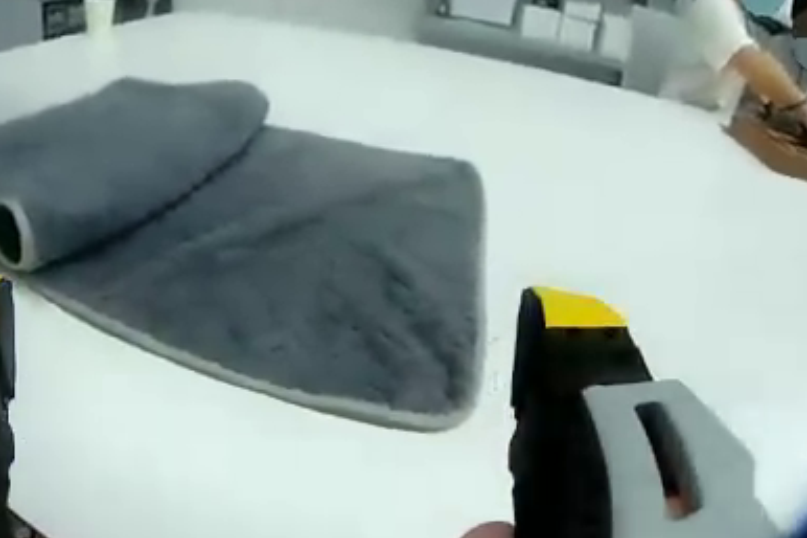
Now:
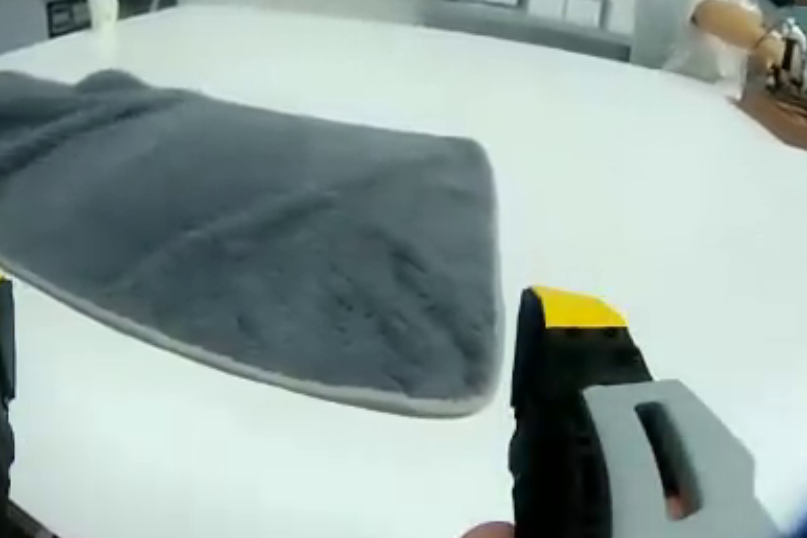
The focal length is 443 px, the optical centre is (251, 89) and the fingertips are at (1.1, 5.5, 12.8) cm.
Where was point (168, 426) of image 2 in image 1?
[158, 429]
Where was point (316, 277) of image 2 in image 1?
[306, 290]
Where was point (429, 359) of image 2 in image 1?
[412, 373]
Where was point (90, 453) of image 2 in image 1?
[82, 452]
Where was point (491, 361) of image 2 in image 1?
[471, 377]
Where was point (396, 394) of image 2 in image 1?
[379, 406]
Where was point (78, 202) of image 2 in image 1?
[75, 207]
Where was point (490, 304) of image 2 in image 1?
[472, 323]
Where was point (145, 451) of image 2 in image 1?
[135, 452]
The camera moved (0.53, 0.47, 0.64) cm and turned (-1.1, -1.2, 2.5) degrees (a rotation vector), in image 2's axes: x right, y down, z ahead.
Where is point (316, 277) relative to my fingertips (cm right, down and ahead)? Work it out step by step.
Match in image 1: (306, 290)
Lens distortion: too large to triangulate
Estimated depth ≈ 25.7 cm
Right of the camera ≈ 4.0 cm
Down from the camera ≈ 11.7 cm
From the fingertips = (right, down, depth) - fingertips = (4.0, 11.7, 25.7) - (1.1, 5.5, 12.8) = (2.9, 6.2, 12.9) cm
Is that point where the fingertips would close? no
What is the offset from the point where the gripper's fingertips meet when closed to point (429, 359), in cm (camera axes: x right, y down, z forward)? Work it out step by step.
Match in image 1: (412, 373)
Lens distortion: too large to triangulate
Estimated depth ≈ 18.8 cm
Right of the camera ≈ 9.3 cm
Down from the camera ≈ 14.2 cm
From the fingertips = (right, down, depth) - fingertips = (9.3, 14.2, 18.8) - (1.1, 5.5, 12.8) = (8.2, 8.7, 6.0) cm
Is that point where the fingertips would close? no
